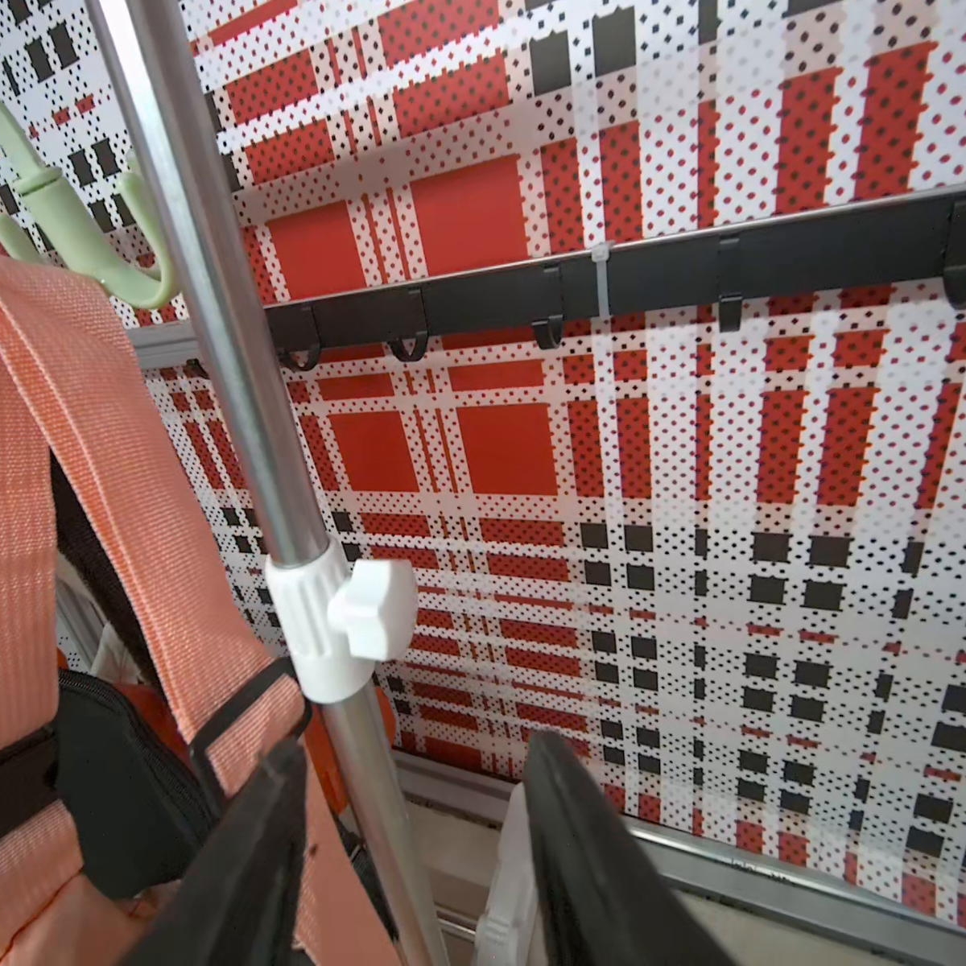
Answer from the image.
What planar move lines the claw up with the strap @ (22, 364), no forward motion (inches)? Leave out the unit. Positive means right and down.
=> -4.4, -1.8
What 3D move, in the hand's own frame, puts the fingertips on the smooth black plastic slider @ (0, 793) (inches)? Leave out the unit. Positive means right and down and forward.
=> -6.7, 4.7, 3.2
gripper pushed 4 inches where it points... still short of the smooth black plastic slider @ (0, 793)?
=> Nope
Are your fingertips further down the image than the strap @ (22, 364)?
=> Yep
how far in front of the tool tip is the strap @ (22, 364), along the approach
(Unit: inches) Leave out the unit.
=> 3.5
